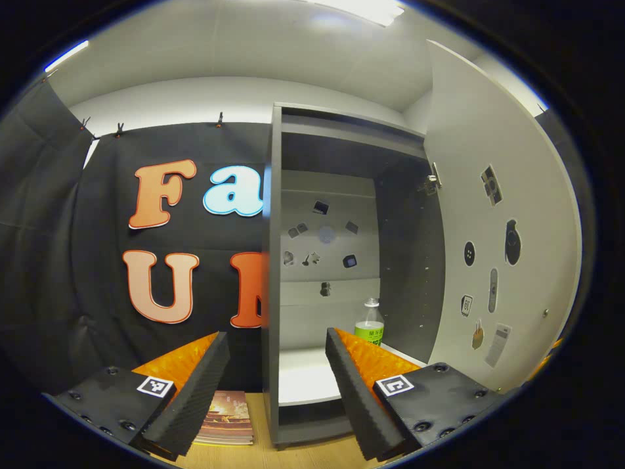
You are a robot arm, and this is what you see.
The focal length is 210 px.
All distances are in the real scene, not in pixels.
The direct distance between pixel (323, 274) and pixel (217, 142) works out to 76.1 cm.
Pixel (306, 389) appears at a camera distance of 31.5 cm.
Seen from the camera, pixel (392, 293) lies at a depth of 57.8 cm.
The Euclidean distance from pixel (306, 389) to pixel (147, 237) measures 77.0 cm.
Looking at pixel (323, 274) and pixel (271, 268), what sits nearer the lens is pixel (271, 268).
Along the camera's viewing axis, pixel (378, 194) is 69.7 cm out.
Given pixel (147, 237) and pixel (217, 142), the farther one from the lens is pixel (217, 142).
